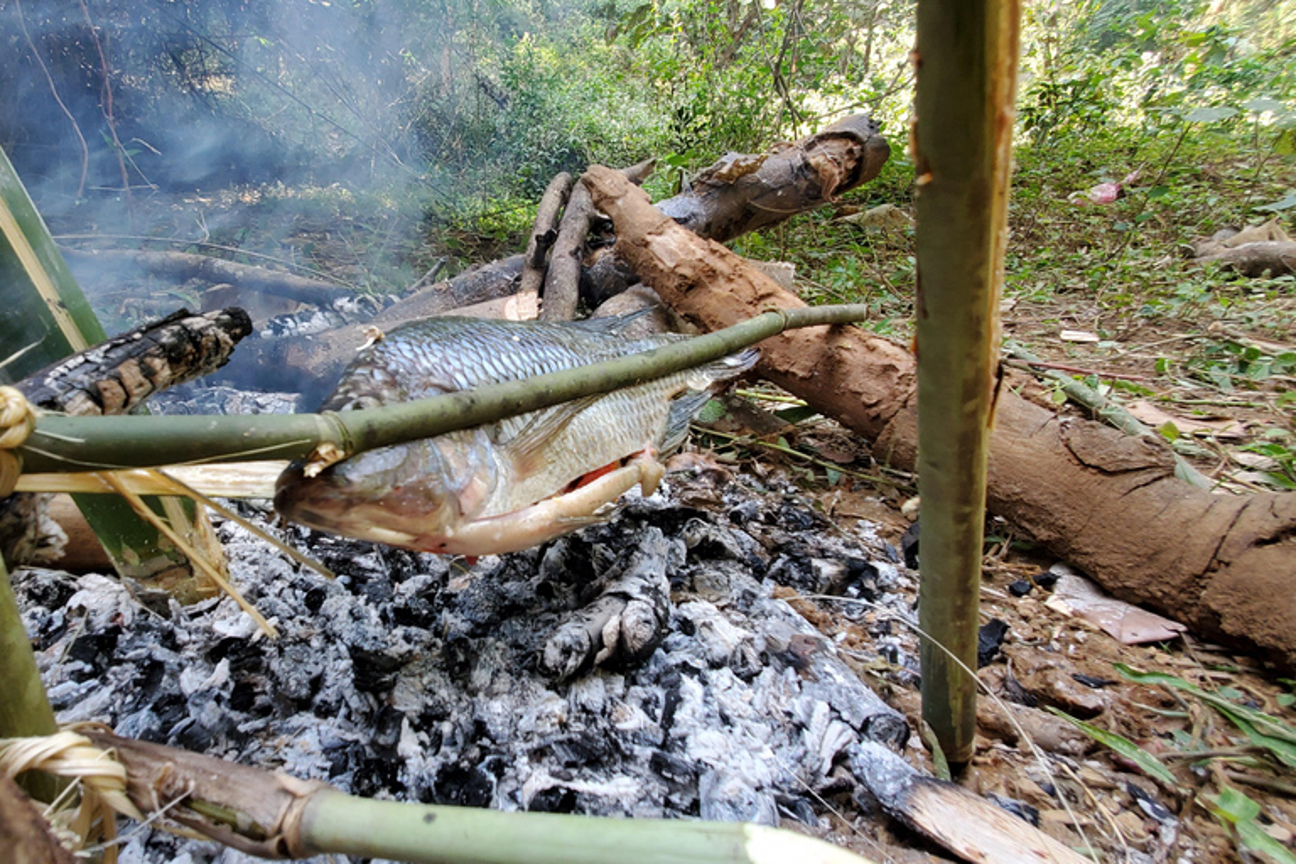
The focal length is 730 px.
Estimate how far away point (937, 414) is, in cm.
44.4
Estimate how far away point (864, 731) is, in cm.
59.0
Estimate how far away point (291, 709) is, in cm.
59.3
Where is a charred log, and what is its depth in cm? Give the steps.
Position in the image: (137, 363)
Opposite edges: (27, 400), (250, 323)
Size in the image = √((250 - 27)² + (400 - 323)²) = 236 px
Real size ≈ 18.2 cm
Distance from the camera = focal length × real size / size in the image = 730 × 18.2 / 236 = 56.3 cm
